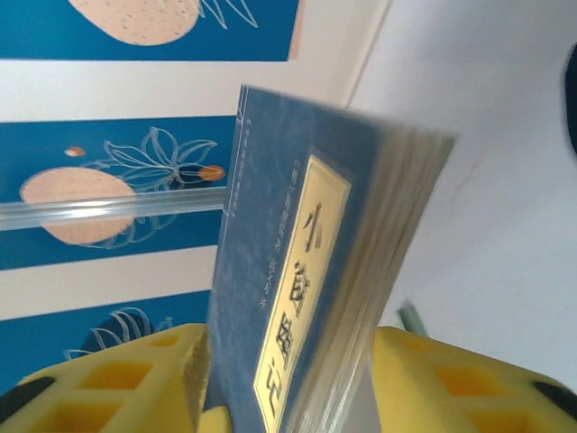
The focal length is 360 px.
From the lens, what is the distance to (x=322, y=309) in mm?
93

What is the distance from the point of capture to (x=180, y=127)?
0.690 metres

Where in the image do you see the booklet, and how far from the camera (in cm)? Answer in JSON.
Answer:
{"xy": [279, 234], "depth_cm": 12.1}

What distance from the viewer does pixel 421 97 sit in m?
0.468

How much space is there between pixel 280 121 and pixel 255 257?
0.176 feet

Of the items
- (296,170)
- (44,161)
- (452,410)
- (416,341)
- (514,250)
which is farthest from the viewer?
(44,161)

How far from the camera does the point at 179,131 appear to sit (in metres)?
0.699

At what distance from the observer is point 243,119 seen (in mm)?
167

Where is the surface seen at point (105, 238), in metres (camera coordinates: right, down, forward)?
(-0.418, 0.051, 0.814)

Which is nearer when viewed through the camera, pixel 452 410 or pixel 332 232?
pixel 452 410

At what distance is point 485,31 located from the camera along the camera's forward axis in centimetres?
35.6

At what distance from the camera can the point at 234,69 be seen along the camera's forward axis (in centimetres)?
60.1

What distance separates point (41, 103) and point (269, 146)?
0.616m

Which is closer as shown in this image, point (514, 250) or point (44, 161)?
point (514, 250)

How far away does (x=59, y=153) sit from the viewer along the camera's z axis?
0.682m

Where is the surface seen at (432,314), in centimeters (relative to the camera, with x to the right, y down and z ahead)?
(20.2, 13.6, 48.9)

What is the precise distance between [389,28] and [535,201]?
34.4 centimetres

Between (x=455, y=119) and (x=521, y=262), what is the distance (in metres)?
0.175
